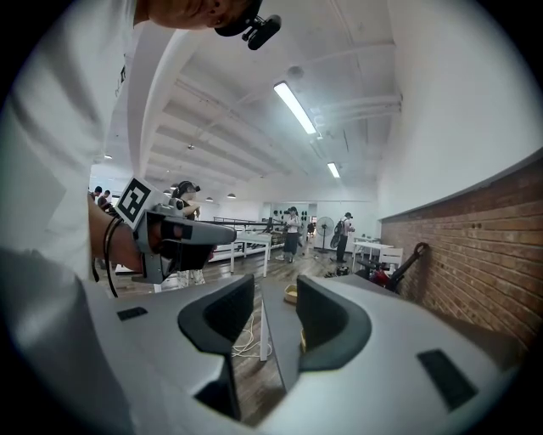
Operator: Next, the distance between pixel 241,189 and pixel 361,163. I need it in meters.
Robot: about 5.026 m
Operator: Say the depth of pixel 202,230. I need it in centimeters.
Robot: about 16.5 cm
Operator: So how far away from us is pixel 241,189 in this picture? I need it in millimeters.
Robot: about 5893 mm
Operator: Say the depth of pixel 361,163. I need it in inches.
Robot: about 137.9 in
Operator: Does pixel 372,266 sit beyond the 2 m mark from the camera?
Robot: nope
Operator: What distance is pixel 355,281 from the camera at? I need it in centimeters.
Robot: about 80.1 cm
